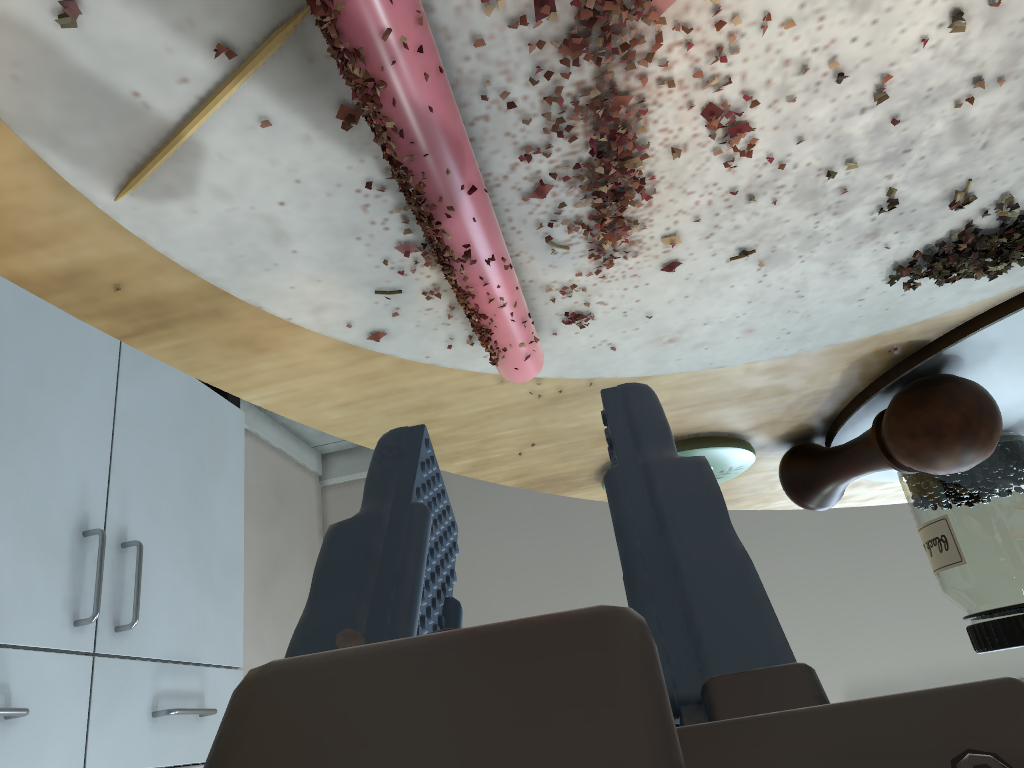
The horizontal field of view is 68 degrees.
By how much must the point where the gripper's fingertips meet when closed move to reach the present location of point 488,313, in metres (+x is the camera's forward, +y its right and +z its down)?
(0.043, -0.009, -0.035)

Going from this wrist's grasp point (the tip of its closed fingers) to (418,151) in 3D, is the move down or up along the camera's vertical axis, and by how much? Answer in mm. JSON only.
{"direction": "up", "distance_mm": 60}

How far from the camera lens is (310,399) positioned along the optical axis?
0.28m

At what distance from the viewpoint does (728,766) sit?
6.4 centimetres

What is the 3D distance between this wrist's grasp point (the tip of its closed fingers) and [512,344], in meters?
0.07

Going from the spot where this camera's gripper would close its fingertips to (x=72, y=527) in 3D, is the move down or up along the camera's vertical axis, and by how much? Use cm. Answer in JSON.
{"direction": "down", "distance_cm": 21.1}

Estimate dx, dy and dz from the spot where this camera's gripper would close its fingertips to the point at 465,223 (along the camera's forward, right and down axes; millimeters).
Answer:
(8, -13, -51)

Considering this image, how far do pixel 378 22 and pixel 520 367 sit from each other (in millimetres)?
129

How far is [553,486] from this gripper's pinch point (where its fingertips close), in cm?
26.6

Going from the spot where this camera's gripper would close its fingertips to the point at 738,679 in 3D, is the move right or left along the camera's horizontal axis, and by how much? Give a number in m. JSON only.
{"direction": "right", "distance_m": 0.022}

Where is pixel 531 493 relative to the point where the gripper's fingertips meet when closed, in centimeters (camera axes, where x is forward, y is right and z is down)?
(201.2, 5.3, 29.9)

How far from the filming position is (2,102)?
13.8 centimetres

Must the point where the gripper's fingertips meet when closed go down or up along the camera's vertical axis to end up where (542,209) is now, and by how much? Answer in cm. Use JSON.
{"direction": "up", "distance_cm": 6.0}

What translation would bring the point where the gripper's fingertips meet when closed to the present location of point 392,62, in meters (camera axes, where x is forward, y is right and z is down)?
(-0.035, -0.022, -0.069)

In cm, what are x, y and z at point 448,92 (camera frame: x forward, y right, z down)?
(13.8, -1.2, -5.4)

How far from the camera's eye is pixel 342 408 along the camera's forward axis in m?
0.29

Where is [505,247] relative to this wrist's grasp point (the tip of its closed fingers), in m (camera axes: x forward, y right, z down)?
(0.029, -0.004, -0.050)

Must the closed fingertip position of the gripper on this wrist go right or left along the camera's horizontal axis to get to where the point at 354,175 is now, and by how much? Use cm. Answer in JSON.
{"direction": "left", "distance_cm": 3.8}
